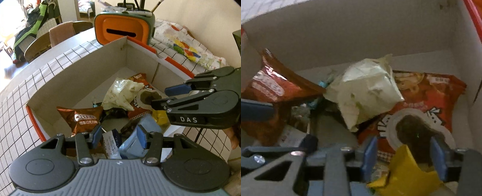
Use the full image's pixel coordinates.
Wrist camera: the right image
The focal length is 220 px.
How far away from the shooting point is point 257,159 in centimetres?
12.2

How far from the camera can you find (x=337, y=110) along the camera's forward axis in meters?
0.24

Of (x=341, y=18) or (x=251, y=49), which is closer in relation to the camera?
(x=341, y=18)

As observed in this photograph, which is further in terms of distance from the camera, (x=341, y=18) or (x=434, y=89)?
(x=341, y=18)

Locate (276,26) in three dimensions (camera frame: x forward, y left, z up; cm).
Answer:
(26.2, 11.2, 8.8)

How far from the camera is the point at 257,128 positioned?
0.20 metres

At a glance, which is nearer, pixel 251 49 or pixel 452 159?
pixel 452 159

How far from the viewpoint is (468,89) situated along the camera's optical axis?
0.21 m

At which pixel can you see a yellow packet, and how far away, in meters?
(406,179), 0.173 meters

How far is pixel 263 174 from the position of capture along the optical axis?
0.249 feet

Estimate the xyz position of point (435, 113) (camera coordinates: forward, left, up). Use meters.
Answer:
(0.207, -0.070, -0.016)

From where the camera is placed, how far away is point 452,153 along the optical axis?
9.3 cm

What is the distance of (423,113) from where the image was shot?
208 mm

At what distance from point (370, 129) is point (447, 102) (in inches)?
3.20

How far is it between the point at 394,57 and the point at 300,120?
0.474 ft

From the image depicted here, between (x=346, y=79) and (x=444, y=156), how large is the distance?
0.410ft

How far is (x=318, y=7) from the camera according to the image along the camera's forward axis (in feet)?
0.79

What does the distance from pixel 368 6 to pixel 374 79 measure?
9.5 centimetres
